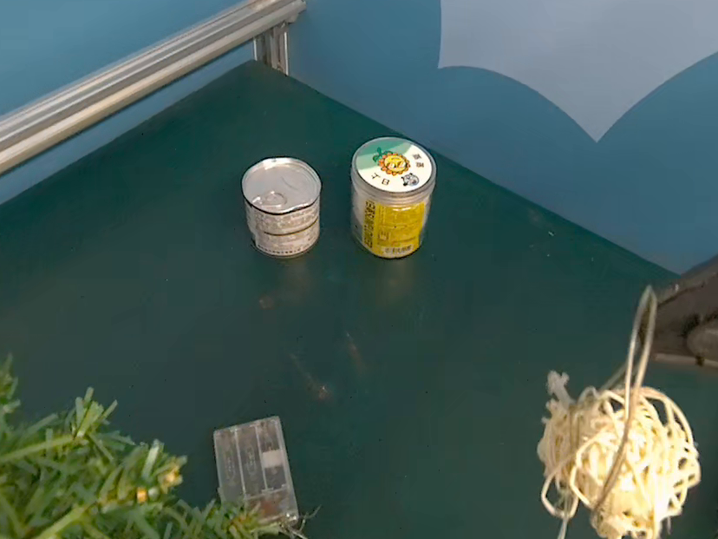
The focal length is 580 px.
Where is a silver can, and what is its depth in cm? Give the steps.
Location: (280, 182)
Edge pixels: (245, 207), (319, 207)
Size in pixels = 319 - 245 = 74 px
True size ≈ 6.8 cm
Depth = focal length * true size / size in pixels = 580 * 6.8 / 74 = 53.3 cm
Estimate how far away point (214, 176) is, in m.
0.623
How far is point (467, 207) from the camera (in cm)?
65.7
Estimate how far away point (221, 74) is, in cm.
73.6
